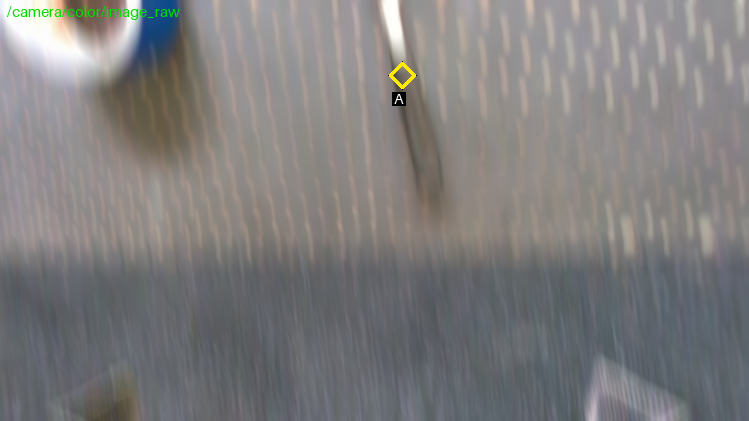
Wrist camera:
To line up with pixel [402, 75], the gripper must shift right.
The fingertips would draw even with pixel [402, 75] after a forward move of 24cm.
